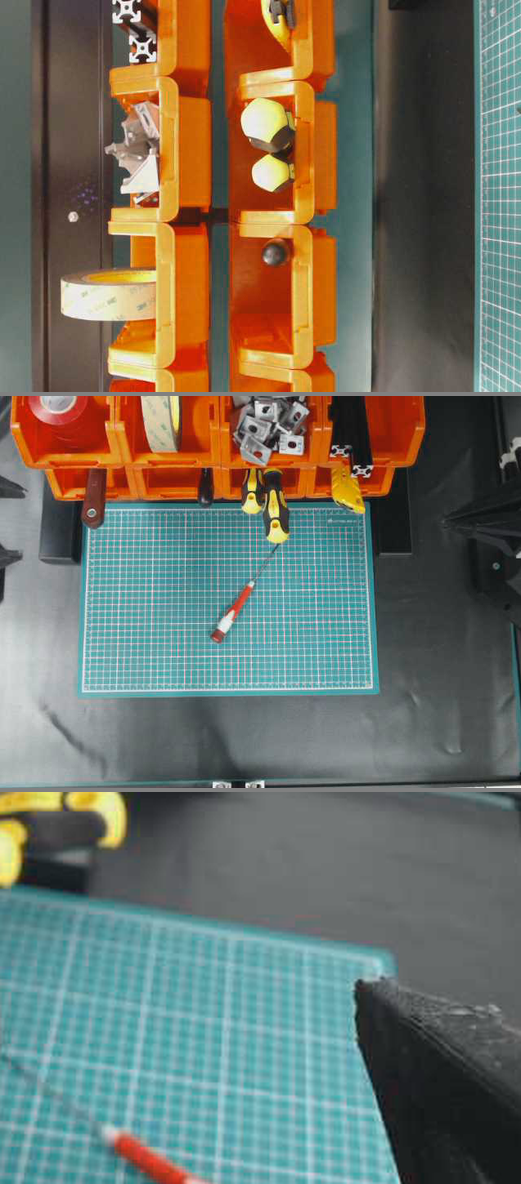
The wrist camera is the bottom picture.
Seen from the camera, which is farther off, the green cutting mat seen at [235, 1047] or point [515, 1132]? The green cutting mat seen at [235, 1047].
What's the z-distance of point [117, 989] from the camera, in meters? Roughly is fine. 0.62 meters.
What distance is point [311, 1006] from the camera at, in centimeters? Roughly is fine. 66 centimeters.
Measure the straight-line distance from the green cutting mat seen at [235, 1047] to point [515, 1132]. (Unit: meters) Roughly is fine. 0.52 meters.
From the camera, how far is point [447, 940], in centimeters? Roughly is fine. 74 centimeters.
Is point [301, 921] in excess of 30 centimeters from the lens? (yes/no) Yes.
